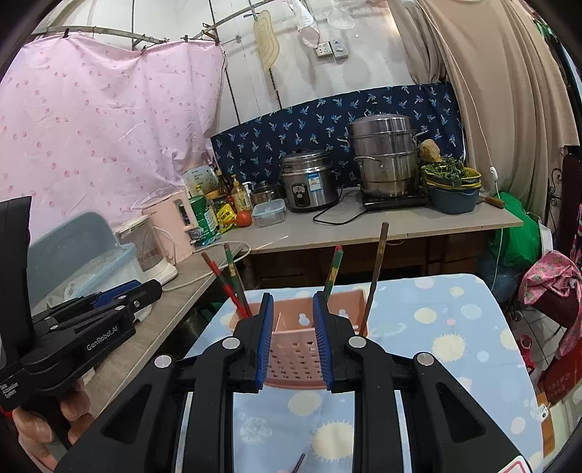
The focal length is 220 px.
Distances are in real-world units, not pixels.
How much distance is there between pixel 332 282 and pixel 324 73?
1.267 m

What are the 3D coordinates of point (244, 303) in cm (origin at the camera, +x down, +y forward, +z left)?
(8.8, 32.4, 7.2)

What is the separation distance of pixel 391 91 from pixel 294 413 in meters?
1.313

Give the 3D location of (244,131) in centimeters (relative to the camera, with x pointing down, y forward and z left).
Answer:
(-66.3, 118.1, 28.2)

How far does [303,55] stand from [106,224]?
4.268ft

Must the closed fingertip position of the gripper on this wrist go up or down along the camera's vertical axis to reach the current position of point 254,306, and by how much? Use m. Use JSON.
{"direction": "down", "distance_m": 0.057}

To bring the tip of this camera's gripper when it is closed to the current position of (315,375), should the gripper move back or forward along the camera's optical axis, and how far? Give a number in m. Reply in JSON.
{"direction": "forward", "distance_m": 0.167}

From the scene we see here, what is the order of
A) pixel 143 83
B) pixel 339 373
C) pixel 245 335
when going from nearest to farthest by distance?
1. pixel 339 373
2. pixel 245 335
3. pixel 143 83

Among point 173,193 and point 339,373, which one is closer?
point 339,373

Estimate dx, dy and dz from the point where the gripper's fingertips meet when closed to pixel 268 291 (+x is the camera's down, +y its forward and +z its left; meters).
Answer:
(0.093, 0.481, 0.066)

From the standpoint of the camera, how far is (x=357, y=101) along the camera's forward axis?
0.956m

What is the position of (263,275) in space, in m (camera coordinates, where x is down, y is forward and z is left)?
(0.138, 0.986, 0.128)

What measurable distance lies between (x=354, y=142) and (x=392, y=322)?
692mm

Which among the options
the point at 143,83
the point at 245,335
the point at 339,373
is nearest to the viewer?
the point at 339,373

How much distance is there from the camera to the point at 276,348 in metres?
0.278

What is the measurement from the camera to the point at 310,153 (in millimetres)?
933

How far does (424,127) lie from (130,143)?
1385 mm

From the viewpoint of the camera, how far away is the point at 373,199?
0.855 m

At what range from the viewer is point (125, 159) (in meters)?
0.672

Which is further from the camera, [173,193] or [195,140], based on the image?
[195,140]

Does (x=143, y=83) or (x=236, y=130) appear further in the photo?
(x=236, y=130)

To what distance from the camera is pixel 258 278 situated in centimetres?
100.1

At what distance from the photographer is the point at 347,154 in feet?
3.686

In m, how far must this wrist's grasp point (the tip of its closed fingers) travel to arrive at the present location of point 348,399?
0.260

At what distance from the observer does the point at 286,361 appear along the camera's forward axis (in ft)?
0.953

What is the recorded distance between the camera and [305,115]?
1057 mm

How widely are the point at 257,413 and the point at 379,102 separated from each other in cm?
129.2
